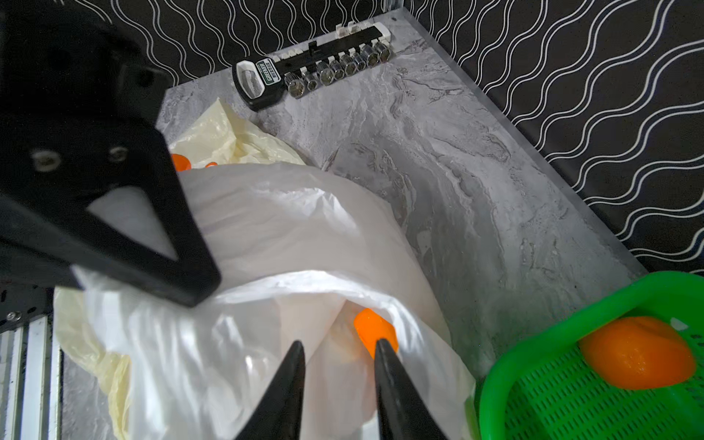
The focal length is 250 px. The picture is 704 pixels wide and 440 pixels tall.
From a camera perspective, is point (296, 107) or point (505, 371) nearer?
point (505, 371)

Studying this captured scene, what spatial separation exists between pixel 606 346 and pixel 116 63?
418 millimetres

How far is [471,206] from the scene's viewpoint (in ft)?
1.192

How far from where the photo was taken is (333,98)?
1.505 ft

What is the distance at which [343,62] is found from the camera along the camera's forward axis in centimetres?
47.3

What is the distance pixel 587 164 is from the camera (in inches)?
14.28

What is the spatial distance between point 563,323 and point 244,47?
0.693 m

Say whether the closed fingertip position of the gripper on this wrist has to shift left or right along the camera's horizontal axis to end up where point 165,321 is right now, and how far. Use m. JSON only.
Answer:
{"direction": "left", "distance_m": 0.060}

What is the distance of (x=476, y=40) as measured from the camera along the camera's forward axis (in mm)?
457

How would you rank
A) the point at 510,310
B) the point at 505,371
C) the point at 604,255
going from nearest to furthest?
the point at 505,371 < the point at 510,310 < the point at 604,255

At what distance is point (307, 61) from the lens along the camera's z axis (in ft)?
1.570

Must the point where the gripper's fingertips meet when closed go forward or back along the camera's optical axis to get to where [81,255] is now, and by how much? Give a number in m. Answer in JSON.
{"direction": "back", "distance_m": 0.021}

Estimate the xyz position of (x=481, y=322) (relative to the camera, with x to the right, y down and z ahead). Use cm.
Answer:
(17.3, 12.3, 30.4)

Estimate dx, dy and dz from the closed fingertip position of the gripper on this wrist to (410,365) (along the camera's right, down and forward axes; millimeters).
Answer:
(28, 8, 7)

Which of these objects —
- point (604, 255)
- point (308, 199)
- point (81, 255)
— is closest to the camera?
point (81, 255)

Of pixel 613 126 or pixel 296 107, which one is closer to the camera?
pixel 613 126

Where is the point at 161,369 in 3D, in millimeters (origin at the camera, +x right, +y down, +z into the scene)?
(-58, 46, 79)

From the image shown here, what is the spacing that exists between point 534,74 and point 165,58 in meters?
0.680

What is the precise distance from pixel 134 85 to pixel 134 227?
0.055m

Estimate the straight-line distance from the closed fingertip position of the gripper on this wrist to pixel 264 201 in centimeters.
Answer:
7.7

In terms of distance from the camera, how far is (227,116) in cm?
37.5

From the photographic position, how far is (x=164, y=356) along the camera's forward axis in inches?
3.13

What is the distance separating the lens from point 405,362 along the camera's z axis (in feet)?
0.338

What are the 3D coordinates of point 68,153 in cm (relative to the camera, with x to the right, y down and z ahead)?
(-9.3, -2.0, 8.4)

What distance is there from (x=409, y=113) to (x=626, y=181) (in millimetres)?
311

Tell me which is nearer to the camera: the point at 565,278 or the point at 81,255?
the point at 81,255

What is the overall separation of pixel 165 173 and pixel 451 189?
0.363 meters
